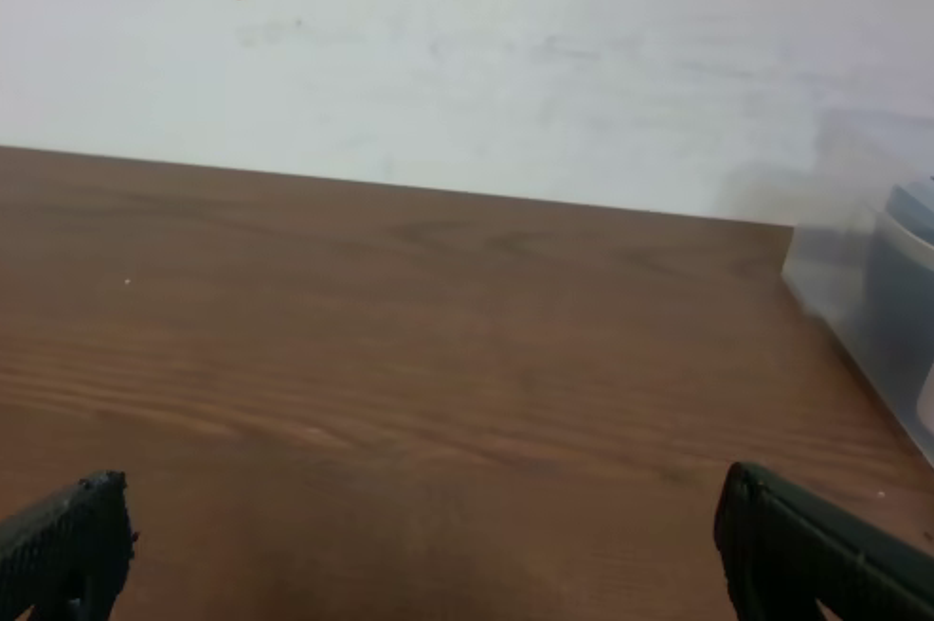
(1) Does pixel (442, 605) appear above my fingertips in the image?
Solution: No.
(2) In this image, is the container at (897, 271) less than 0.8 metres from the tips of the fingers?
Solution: Yes.
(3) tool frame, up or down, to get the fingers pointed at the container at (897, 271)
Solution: Down.
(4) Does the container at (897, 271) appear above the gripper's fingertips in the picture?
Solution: Yes.
